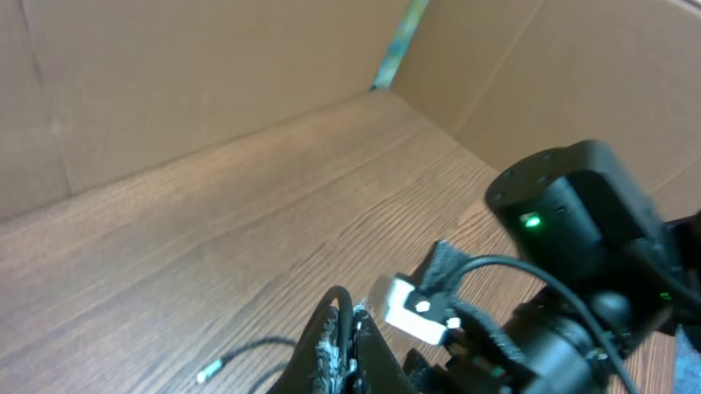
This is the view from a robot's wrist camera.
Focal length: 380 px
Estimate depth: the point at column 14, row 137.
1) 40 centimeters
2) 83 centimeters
1)
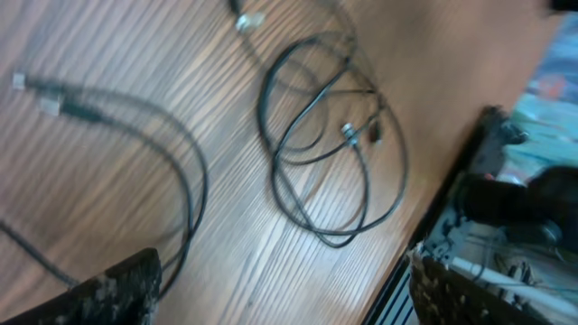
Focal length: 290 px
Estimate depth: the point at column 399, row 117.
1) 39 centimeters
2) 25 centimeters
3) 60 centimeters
1)
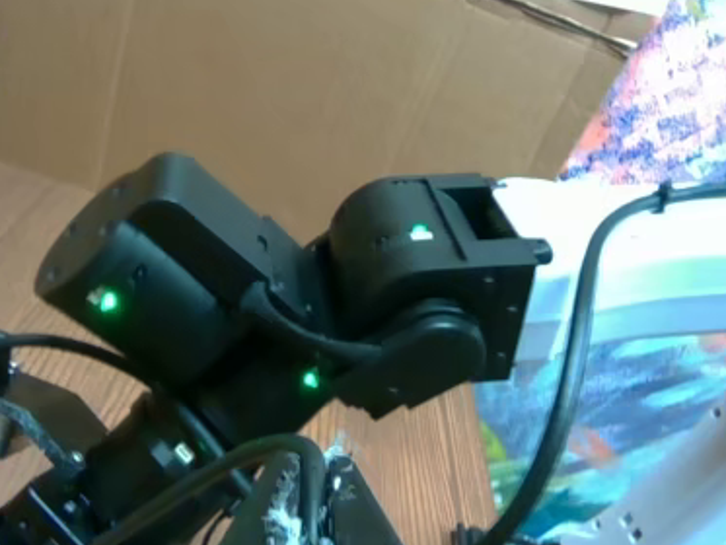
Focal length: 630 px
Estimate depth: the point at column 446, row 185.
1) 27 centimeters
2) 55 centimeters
1)
